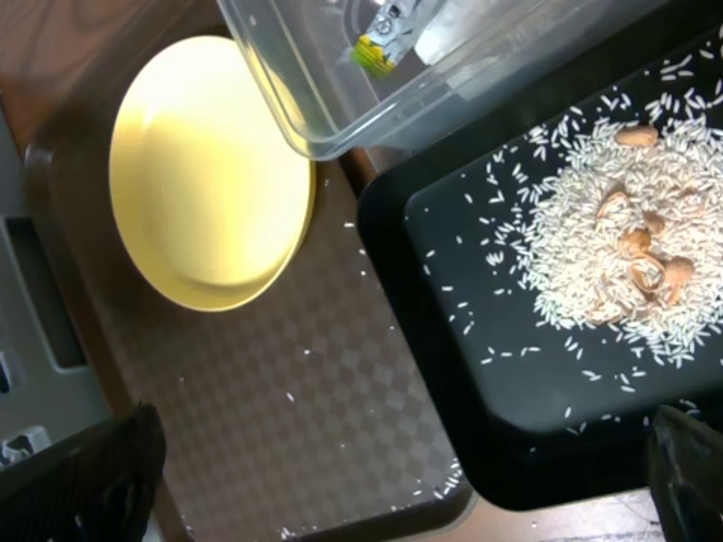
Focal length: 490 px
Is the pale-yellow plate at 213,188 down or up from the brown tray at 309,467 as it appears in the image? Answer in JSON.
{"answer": "up"}
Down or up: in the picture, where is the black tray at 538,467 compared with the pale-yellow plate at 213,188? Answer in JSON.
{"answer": "down"}
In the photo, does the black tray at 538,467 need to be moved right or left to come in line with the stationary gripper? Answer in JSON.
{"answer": "left"}
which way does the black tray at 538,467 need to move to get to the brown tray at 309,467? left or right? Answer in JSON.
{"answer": "left"}
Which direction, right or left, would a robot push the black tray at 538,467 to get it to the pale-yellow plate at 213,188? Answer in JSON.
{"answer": "left"}
